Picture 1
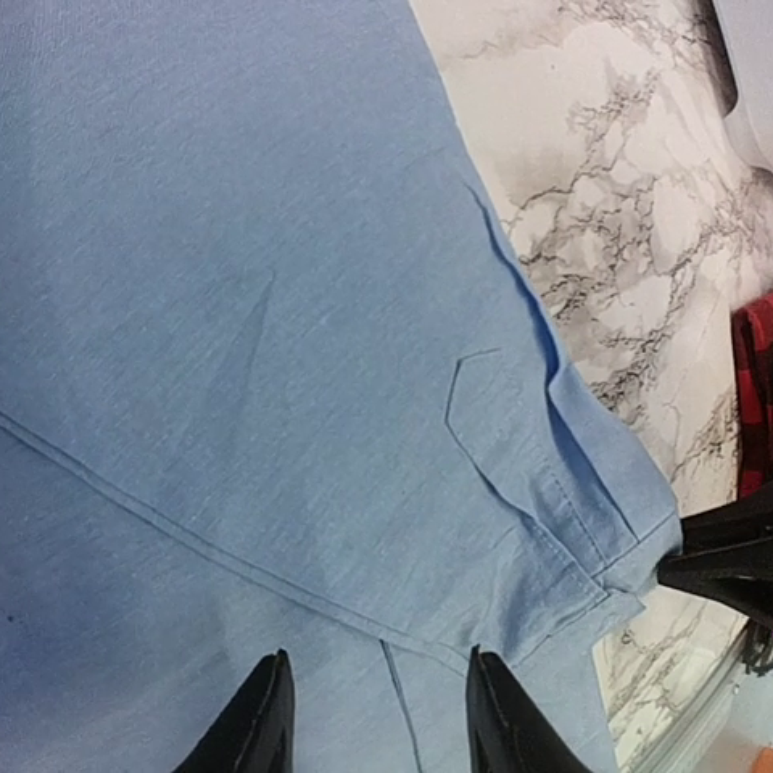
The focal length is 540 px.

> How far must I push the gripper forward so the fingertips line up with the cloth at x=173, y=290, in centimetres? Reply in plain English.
Roughly 6 cm.
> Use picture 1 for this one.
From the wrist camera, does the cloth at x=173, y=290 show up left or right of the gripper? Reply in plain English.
Left, I think.
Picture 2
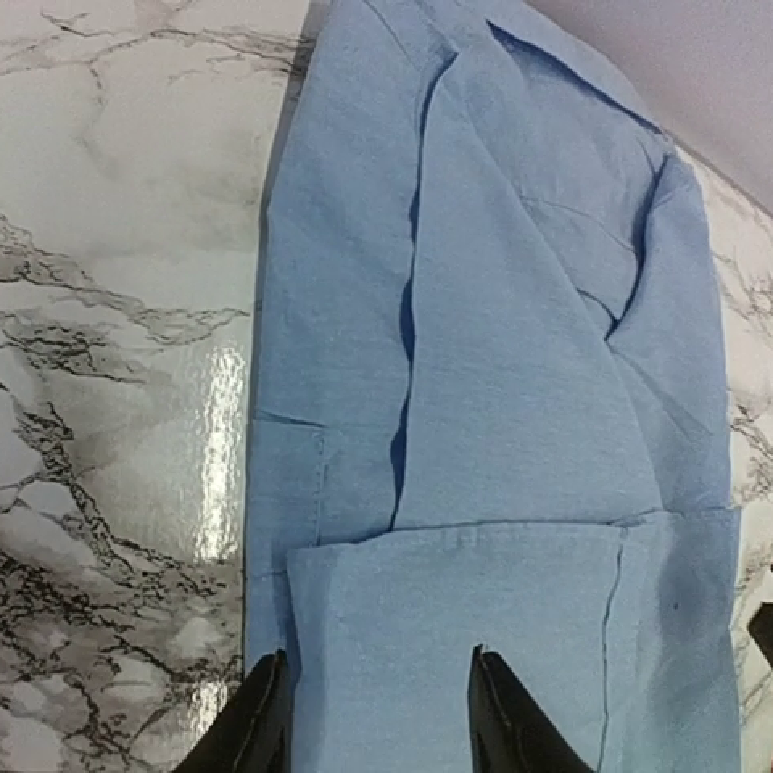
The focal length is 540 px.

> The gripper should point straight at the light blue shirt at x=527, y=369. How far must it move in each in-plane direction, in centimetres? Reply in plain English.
Correction is 6 cm right and 1 cm up.
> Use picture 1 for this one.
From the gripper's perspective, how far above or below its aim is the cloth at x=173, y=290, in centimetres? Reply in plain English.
Target offset 6 cm up.
